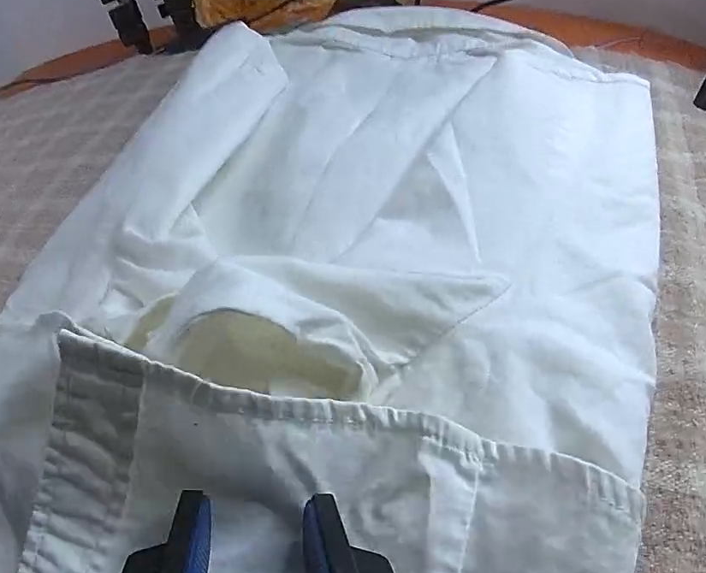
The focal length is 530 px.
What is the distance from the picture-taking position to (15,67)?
1.764 ft

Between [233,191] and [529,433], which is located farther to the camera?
[233,191]

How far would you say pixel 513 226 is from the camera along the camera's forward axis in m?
0.181

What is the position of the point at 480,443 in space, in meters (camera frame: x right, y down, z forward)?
(0.031, 0.035, 0.117)

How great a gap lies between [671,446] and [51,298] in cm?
23.1

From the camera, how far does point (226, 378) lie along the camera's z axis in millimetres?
130

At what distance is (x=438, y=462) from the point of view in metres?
0.113

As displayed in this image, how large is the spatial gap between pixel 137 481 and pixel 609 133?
0.233 meters

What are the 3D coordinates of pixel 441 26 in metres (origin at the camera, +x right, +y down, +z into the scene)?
(0.060, -0.158, 0.291)

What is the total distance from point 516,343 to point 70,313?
154mm

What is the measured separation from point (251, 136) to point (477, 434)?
18.4 cm

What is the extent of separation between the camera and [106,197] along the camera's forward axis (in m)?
0.208

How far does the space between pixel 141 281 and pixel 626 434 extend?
162 millimetres

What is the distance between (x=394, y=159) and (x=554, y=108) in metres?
0.083

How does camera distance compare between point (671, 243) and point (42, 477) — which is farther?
point (671, 243)

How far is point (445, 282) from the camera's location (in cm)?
15.1

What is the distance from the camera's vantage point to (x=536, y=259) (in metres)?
0.171

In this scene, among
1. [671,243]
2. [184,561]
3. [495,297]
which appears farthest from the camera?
[671,243]

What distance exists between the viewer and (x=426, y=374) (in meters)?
0.138

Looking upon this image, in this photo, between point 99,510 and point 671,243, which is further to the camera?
point 671,243

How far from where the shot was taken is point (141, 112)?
316mm

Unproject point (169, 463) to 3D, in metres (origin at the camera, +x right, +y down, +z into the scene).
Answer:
(-0.045, 0.043, 0.119)

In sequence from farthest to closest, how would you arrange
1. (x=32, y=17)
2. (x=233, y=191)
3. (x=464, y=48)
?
(x=32, y=17) > (x=464, y=48) > (x=233, y=191)
